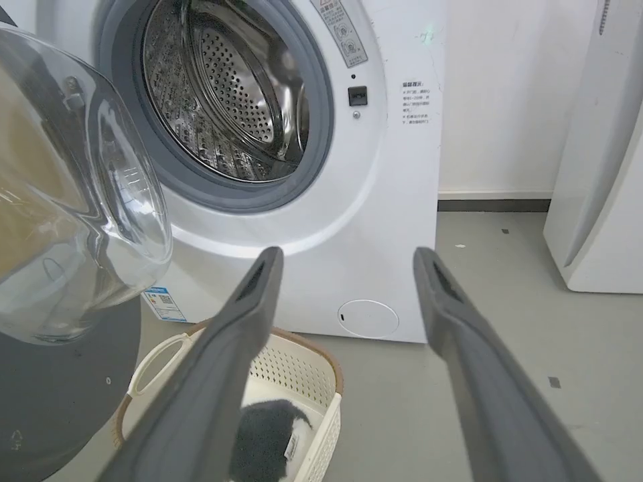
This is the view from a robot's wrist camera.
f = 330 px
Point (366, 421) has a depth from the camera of 55 centimetres.
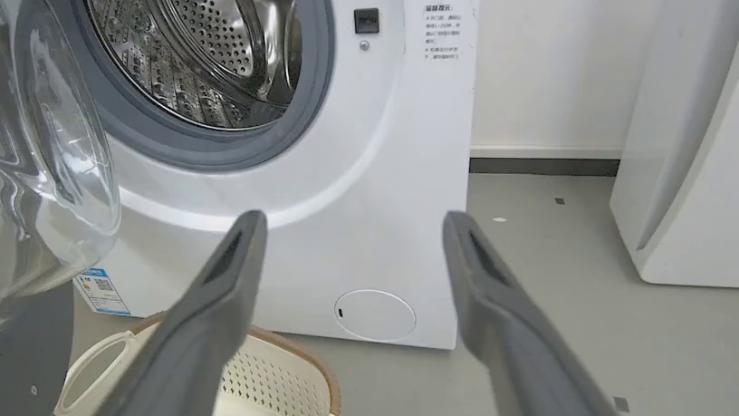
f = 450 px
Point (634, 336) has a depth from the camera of 67 centimetres.
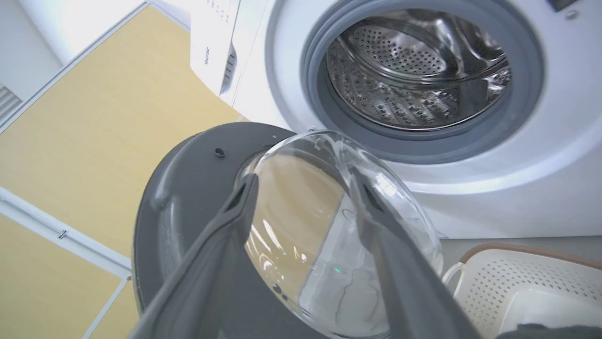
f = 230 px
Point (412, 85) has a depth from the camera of 65 centimetres.
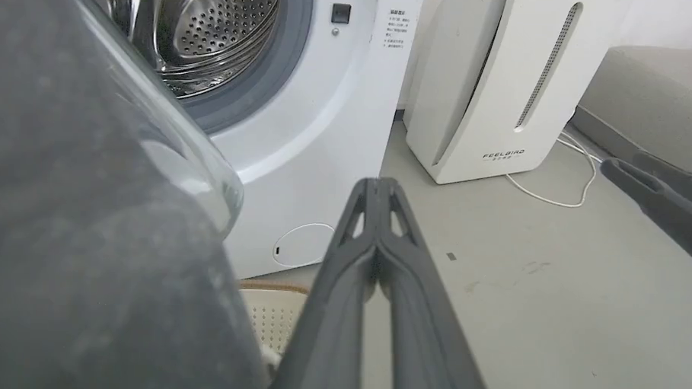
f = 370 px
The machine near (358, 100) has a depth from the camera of 49 centimetres.
